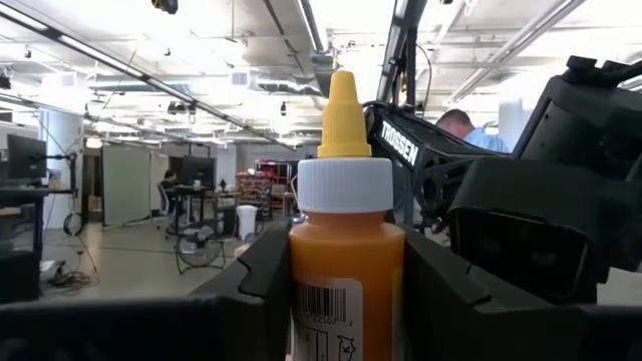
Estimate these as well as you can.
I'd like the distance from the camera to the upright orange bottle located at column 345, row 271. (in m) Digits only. 0.08
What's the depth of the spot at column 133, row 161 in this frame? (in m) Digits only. 5.58
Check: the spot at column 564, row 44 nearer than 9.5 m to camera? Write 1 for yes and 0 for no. 1
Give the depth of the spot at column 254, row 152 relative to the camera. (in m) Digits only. 6.04
